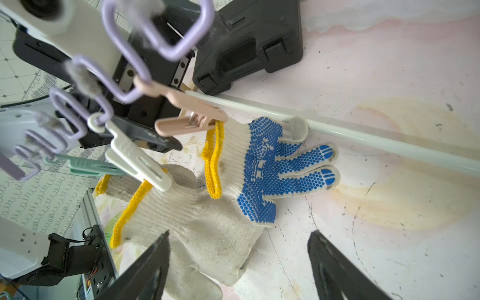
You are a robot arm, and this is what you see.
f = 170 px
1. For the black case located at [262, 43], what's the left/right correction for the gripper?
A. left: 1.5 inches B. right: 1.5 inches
B. right: 1.5 inches
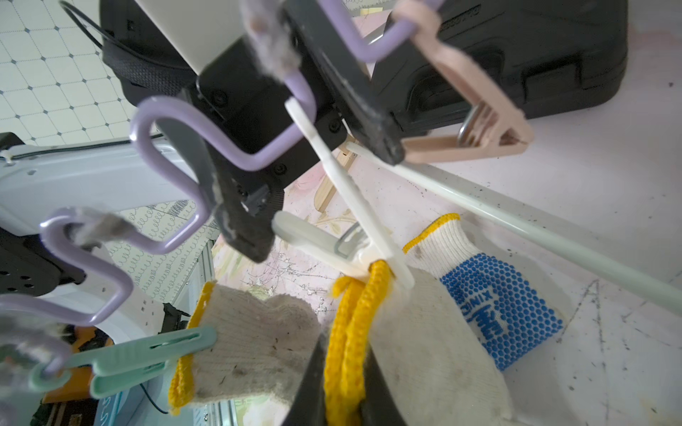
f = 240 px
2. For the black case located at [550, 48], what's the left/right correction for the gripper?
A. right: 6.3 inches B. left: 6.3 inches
A. right: 6.3 inches
